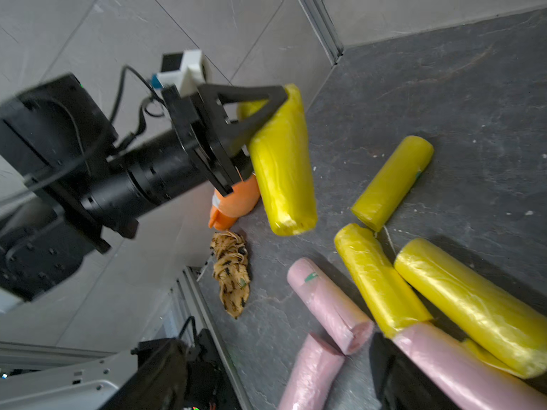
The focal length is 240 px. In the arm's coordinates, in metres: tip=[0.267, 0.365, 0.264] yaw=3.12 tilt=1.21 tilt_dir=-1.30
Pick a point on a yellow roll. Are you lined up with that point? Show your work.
Yellow roll: at (283, 165)
Where the gripper would land if it went straight down: (425, 386)
Error right in the picture ≈ -0.018 m
Error up in the picture ≈ 0.132 m
Picture right, in the arm's axes = (cos(yaw), sin(yaw)) = (cos(3.12), sin(3.12)) = (-1.000, 0.022)
Picture up, in the arm's axes = (-sin(yaw), cos(yaw)) = (-0.022, -1.000)
Move = error right × picture right + error up × picture up = -0.018 × (-1.000, 0.022) + 0.132 × (-0.022, -1.000) = (0.015, -0.132) m
New position = tip + move = (0.267, 0.365) + (0.015, -0.132) = (0.282, 0.233) m
Distance to move = √(0.015² + (-0.132)²) = 0.133 m
Lined up (within 0.02 m)? 0.133 ≥ 0.02, so no
